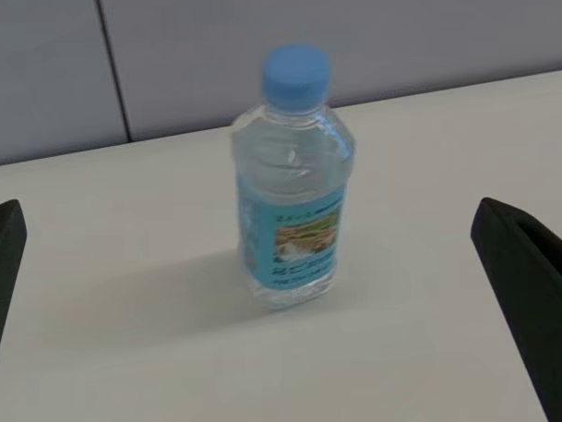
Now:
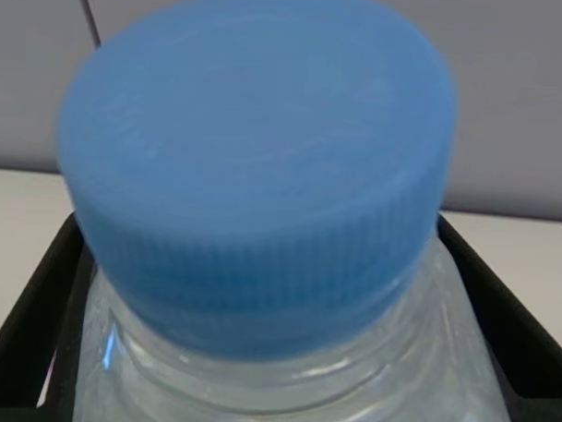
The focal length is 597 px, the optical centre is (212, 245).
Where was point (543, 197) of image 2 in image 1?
[336, 94]
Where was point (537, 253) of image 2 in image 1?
[342, 120]
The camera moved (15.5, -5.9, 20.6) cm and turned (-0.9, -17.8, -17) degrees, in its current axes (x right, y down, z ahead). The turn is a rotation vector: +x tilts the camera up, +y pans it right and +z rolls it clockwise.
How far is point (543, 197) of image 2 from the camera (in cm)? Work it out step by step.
Same point in image 1: (336, 94)
Lens distortion: small
With the camera's turn undone = (336, 94) rotated by (0.9, 17.8, 17) degrees = (597, 142)
Shift in y = 142 - 197 = -55 px
Pixels from centre = 142 - 245 = -103 px
Depth = (focal length × move down - pixels from centre × move ahead) / shift = (597 × (-5.9) - (-103) × 20.6) / (-55) = (-3522.3 - (-2121.8)) / (-55) = -1400.5 / (-55) = 25.5 cm
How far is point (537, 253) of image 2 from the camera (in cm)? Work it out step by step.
Same point in image 1: (342, 120)
Lens distortion: small
With the camera's turn undone = (342, 120) rotated by (0.9, 17.8, 17) degrees = (595, 172)
Shift in y = 172 - 253 = -81 px
Pixels from centre = 172 - 245 = -73 px
Depth = (focal length × move down - pixels from centre × move ahead) / shift = (597 × (-5.9) - (-73) × 20.6) / (-81) = (-3522.3 - (-1503.8)) / (-81) = -2018.5 / (-81) = 24.9 cm
